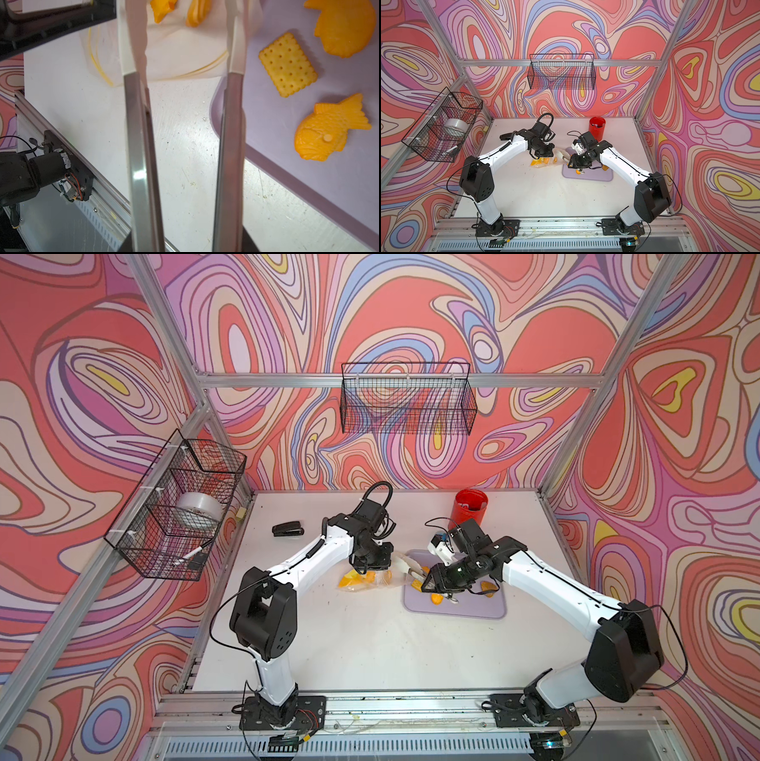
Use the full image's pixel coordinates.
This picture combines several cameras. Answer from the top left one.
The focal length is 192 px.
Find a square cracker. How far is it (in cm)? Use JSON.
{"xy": [288, 64], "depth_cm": 17.8}
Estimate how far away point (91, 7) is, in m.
0.13
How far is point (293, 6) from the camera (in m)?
0.18
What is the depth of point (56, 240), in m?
0.56
